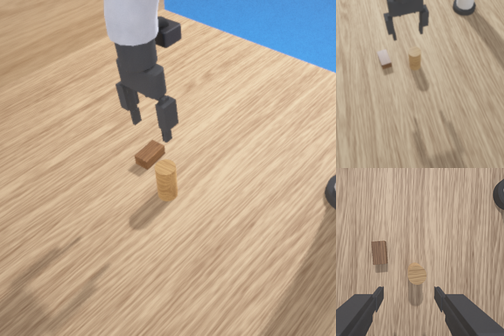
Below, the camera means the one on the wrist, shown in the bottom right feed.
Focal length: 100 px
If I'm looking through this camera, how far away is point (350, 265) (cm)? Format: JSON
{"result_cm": 26.6}
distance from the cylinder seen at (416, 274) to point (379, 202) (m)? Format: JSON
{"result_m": 0.219}
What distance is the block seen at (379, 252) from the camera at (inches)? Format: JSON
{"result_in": 9.9}
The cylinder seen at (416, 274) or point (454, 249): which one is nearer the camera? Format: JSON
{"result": "cylinder seen at (416, 274)"}
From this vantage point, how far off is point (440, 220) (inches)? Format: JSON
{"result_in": 11.7}
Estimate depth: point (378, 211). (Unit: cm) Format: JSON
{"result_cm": 27.7}
